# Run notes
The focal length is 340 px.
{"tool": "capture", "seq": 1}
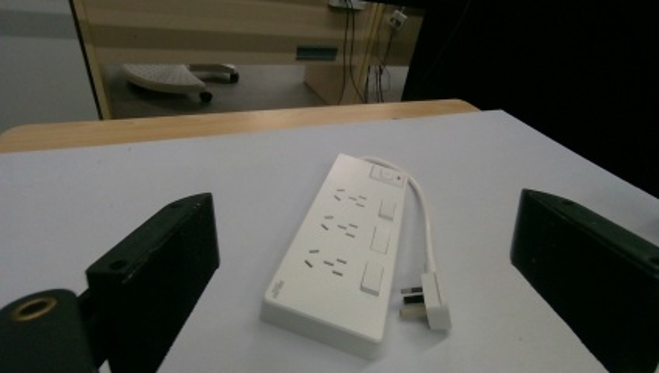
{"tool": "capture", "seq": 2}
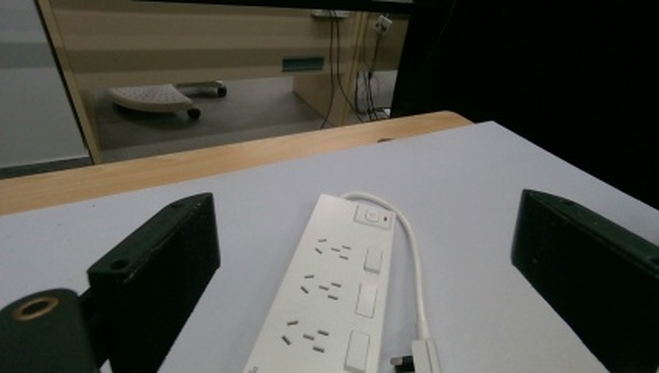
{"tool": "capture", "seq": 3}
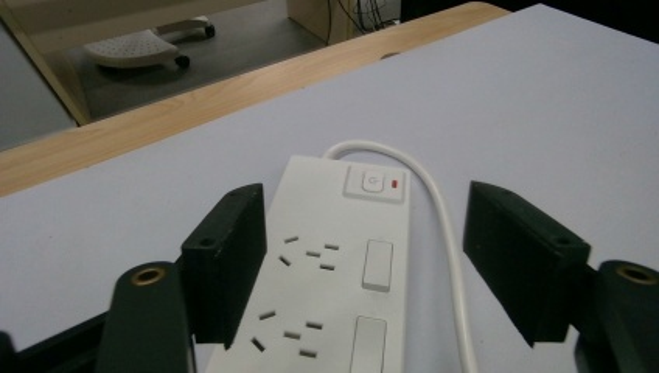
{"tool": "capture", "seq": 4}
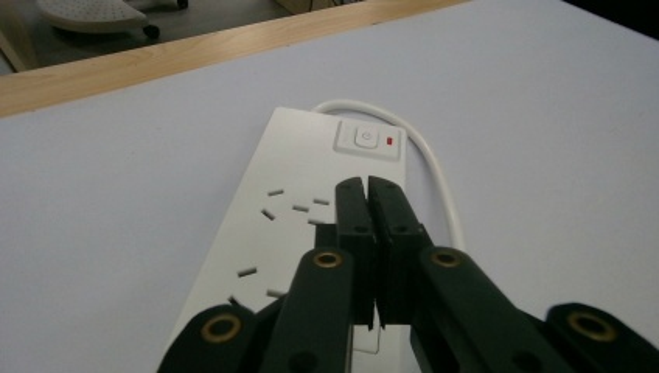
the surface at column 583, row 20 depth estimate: 41.4 cm
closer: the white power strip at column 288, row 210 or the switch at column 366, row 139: the white power strip
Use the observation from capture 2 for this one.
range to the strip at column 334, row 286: 27.5 cm
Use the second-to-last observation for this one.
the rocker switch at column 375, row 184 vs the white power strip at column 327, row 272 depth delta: 3.9 cm
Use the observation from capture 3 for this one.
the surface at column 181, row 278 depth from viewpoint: 6.9 cm
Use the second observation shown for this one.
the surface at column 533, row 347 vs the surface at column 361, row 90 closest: the surface at column 533, row 347
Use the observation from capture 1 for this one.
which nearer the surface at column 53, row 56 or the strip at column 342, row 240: the strip at column 342, row 240
